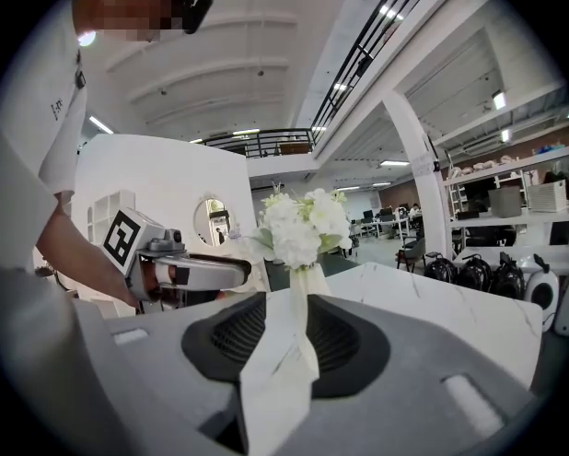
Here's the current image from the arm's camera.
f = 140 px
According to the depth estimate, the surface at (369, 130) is two hundred nineteen centimetres from the camera.
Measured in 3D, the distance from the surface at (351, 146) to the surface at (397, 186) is four hundred six centimetres.
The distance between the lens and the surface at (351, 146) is two hundred eighty-two centimetres.
